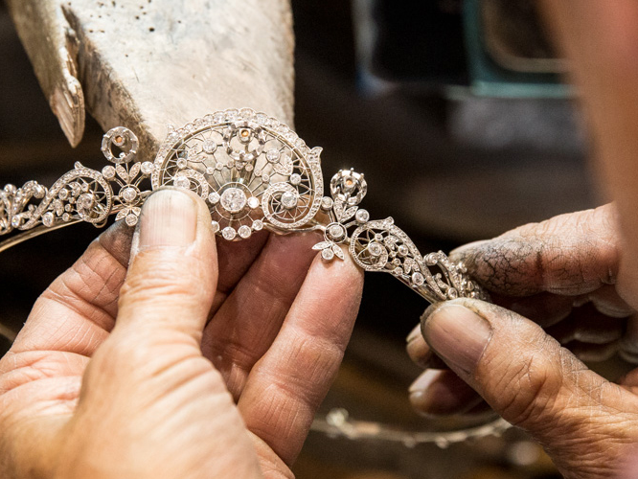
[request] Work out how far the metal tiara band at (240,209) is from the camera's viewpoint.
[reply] 29cm
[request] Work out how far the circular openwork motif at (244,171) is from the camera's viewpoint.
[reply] 29cm
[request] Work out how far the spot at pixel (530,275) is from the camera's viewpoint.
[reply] 31cm
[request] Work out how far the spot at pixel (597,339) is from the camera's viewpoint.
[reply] 34cm
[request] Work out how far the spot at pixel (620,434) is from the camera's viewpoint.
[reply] 29cm
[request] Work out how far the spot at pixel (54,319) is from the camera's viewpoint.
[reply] 29cm
